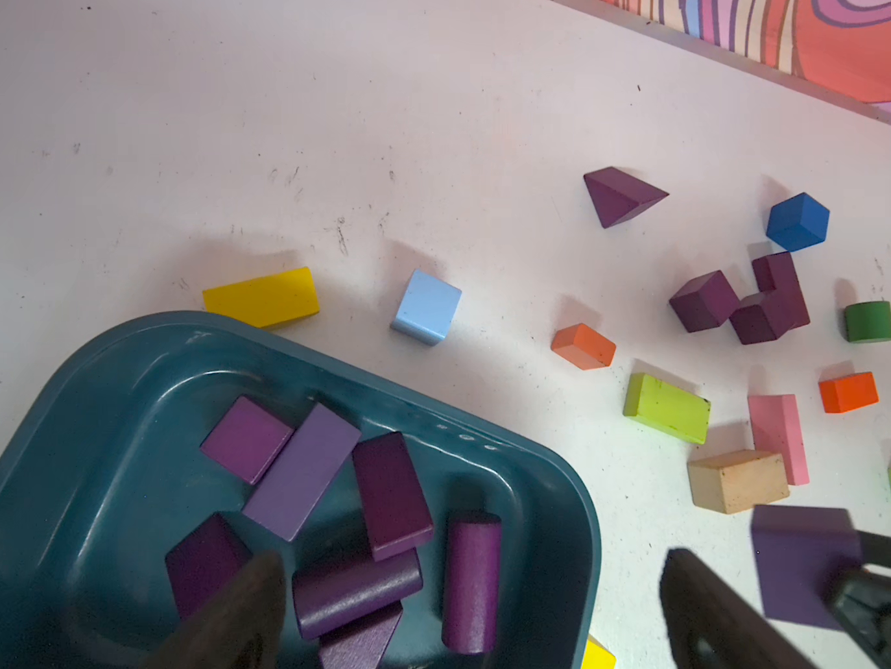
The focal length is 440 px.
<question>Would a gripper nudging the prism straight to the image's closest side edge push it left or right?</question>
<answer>right</answer>
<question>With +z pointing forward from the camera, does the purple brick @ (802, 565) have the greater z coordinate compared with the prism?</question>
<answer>no</answer>
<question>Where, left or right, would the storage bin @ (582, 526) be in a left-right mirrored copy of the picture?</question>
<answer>left</answer>
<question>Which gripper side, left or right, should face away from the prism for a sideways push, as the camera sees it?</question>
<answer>left</answer>
